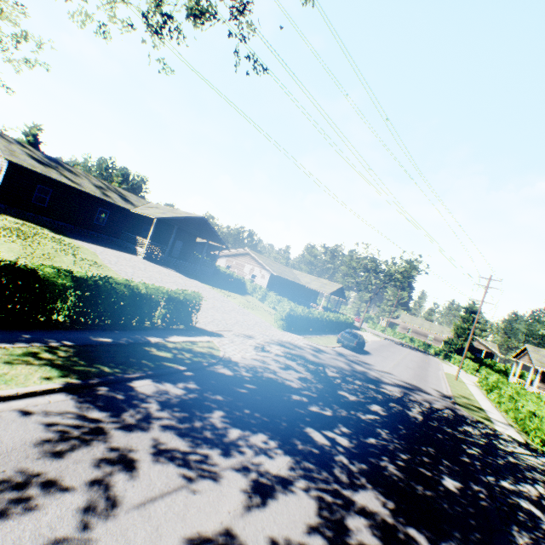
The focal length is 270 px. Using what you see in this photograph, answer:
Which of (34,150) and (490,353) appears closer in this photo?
(34,150)

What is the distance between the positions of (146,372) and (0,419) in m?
3.33

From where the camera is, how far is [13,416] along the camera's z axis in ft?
16.2

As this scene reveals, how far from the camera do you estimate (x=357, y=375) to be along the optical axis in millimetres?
16531

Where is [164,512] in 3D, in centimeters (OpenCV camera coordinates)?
(-165, 366, 416)

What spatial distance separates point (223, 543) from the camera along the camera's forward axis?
4004 mm

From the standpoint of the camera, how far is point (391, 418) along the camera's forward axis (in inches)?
450

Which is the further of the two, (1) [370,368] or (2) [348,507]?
(1) [370,368]

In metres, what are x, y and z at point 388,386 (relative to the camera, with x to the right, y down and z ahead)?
(7.14, 6.99, 16.75)

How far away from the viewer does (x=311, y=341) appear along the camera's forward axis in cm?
2220

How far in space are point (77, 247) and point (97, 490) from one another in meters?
19.9

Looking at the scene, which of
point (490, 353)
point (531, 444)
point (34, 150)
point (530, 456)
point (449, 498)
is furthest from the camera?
point (490, 353)

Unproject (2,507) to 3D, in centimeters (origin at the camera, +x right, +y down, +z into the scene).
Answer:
(-346, 301, 348)

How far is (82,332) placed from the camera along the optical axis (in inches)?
356

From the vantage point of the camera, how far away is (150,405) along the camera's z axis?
21.8 feet

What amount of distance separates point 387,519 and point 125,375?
696 centimetres

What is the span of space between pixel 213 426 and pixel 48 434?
10.7 ft

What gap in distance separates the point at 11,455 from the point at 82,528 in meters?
1.76

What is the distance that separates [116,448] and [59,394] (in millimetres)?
2054

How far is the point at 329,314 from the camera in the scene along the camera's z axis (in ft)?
108

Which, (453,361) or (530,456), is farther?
(453,361)

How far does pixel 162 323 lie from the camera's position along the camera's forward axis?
40.0 feet

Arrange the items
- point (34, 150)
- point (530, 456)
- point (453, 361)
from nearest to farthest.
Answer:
point (530, 456) < point (34, 150) < point (453, 361)
